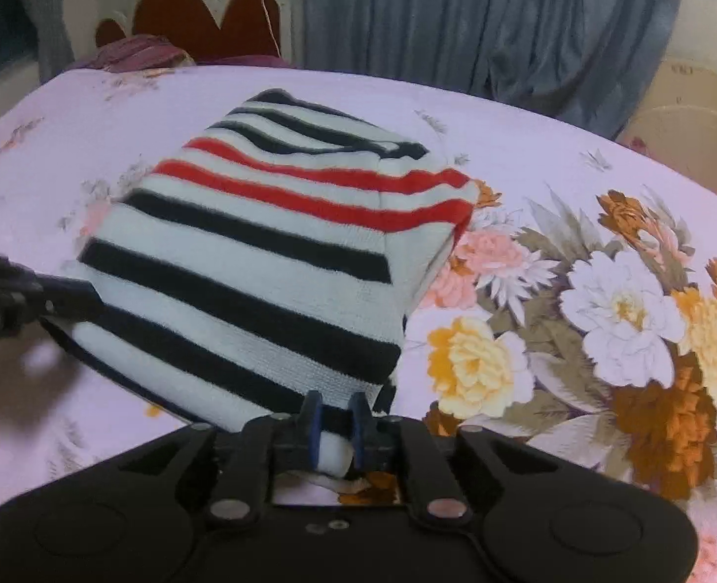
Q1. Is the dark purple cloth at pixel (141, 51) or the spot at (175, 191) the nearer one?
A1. the spot at (175, 191)

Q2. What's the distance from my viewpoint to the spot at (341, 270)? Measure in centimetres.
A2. 18.9 centimetres

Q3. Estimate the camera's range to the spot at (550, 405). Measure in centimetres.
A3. 18.1 centimetres

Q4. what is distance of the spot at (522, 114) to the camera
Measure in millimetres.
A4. 460 millimetres

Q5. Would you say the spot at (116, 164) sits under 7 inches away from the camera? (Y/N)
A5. N

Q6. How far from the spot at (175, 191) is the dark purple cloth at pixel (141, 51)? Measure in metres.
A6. 1.601 metres

